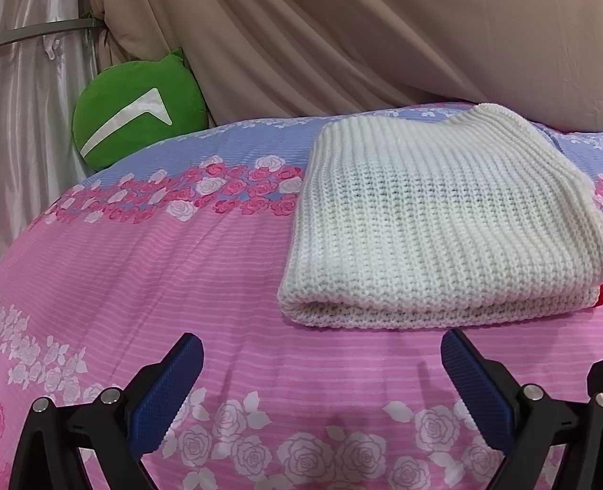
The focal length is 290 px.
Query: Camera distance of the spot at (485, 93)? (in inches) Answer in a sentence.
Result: The camera is separated from the spot at (485, 93) by 16.8 in.
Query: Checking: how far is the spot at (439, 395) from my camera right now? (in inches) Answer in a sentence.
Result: In this image, the depth of the spot at (439, 395) is roughly 4.8 in.
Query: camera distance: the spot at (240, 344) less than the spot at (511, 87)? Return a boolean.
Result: true
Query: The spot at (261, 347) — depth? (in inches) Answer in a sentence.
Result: The distance between the lens and the spot at (261, 347) is 6.4 in.
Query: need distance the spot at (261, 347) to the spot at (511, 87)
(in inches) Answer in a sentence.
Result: The distance separating the spot at (261, 347) and the spot at (511, 87) is roughly 23.6 in.
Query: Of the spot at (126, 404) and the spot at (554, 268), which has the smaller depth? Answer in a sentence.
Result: Comparing the spot at (126, 404) with the spot at (554, 268), the nearer to the camera is the spot at (126, 404).
